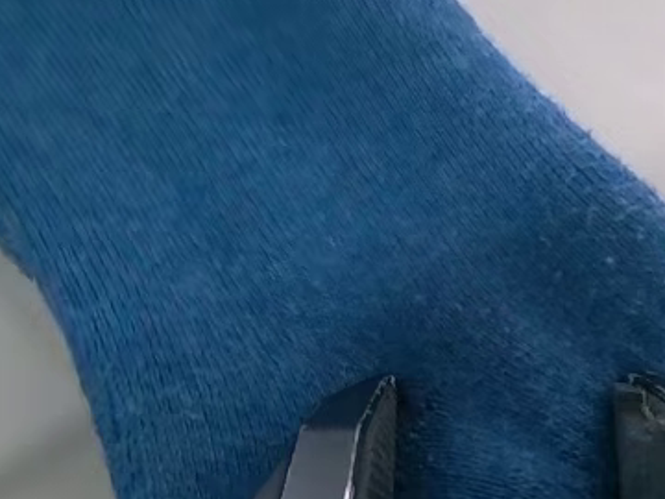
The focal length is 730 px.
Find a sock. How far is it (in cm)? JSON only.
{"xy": [276, 185], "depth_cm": 11.0}
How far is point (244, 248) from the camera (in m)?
0.10
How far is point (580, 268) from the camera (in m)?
0.10
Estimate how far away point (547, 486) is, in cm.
9.2
